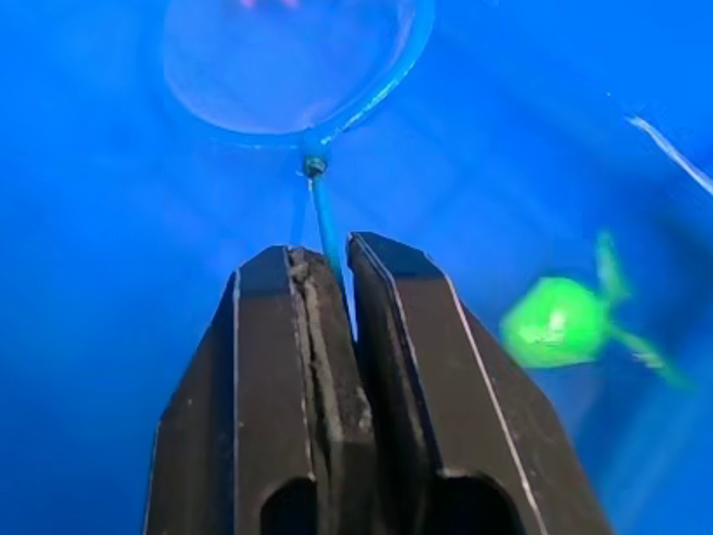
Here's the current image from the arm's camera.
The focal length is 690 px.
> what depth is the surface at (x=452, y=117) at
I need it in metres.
Approx. 0.167 m.
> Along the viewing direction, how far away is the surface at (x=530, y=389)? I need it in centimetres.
Approx. 6.7 cm.
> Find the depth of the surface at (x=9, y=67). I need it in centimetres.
Approx. 15.0 cm.
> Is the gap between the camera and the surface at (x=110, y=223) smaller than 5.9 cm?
No.
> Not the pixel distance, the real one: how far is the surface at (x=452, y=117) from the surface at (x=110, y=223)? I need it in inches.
Approx. 3.3 in.
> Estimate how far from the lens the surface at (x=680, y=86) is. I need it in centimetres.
Approx. 16.0 cm.
